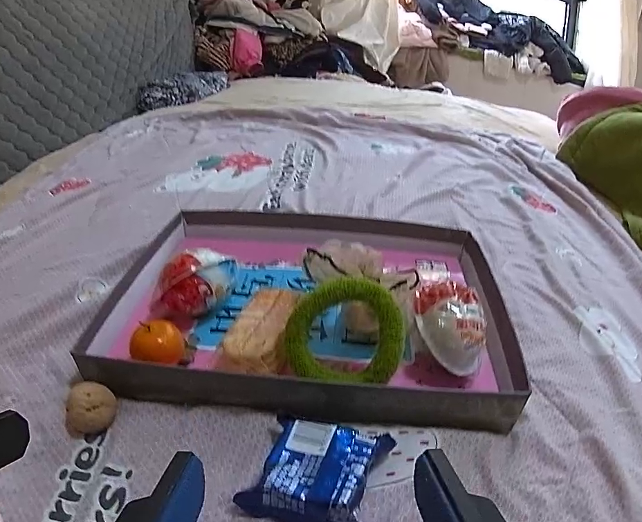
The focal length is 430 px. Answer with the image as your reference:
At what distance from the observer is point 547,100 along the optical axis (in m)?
2.480

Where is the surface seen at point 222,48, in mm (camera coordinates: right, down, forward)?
(-412, -951, 1664)

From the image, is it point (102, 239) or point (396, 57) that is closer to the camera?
point (102, 239)

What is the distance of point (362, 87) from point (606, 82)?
1.932 metres

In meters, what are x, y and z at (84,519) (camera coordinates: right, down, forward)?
(-0.130, 0.132, 0.171)

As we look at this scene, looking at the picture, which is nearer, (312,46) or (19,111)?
(19,111)

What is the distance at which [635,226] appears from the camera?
1.750 feet

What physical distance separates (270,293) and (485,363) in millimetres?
167

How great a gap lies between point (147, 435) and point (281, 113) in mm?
800

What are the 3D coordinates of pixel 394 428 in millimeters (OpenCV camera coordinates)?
(45, 99, 237)

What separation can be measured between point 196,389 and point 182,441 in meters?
0.034

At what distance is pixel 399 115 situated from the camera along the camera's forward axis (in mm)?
1082

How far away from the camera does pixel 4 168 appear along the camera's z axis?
2.360 feet

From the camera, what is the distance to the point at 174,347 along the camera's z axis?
0.879 feet

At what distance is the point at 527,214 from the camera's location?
52.4 centimetres

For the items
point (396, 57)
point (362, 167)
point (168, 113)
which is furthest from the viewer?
point (396, 57)

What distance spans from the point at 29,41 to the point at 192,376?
1.019 metres

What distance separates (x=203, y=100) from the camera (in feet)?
4.162

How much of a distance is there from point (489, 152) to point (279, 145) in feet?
1.275

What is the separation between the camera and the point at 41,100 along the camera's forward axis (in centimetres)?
82.0

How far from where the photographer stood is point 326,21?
214.0cm

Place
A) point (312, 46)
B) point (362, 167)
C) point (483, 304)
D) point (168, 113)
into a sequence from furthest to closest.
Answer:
1. point (312, 46)
2. point (168, 113)
3. point (362, 167)
4. point (483, 304)

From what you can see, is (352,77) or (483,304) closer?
(483,304)
